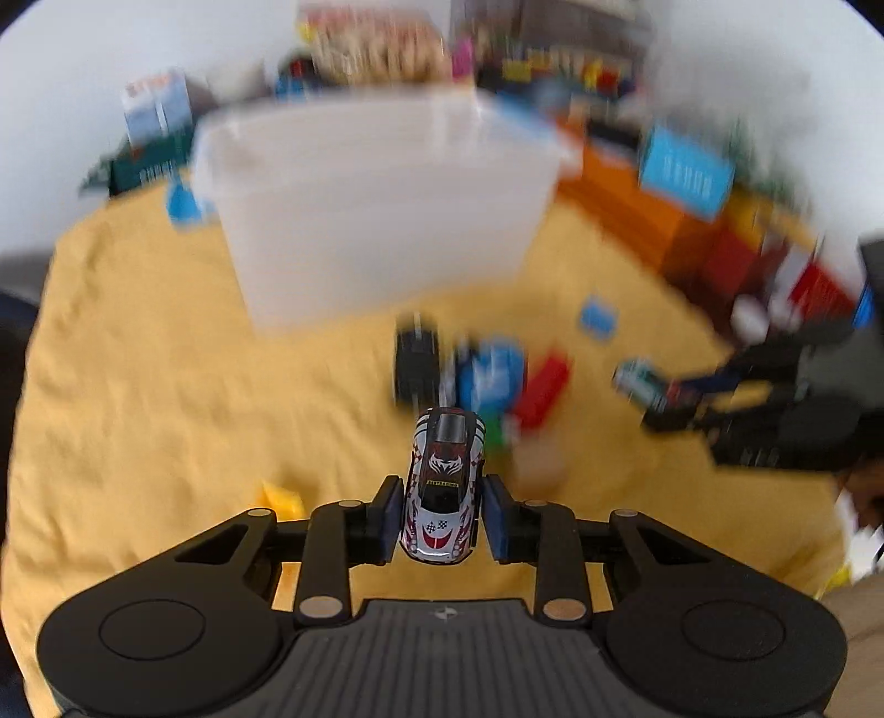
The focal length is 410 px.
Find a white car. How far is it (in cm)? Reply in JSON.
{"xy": [440, 524], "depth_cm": 13.0}
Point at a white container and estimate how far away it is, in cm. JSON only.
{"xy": [348, 200], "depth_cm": 22.2}
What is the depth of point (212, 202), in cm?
17.7
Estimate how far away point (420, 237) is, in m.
0.273
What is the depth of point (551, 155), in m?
0.246
